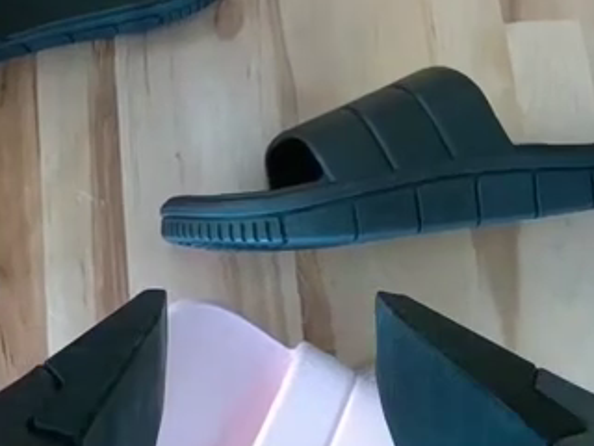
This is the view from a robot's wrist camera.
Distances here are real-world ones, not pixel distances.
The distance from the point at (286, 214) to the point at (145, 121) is five inches.
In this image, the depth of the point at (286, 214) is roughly nine inches.
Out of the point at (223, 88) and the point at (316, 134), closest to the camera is the point at (316, 134).
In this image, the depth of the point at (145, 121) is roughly twelve inches.
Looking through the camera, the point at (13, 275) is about twelve inches away.
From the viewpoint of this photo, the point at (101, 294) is twelve inches away.
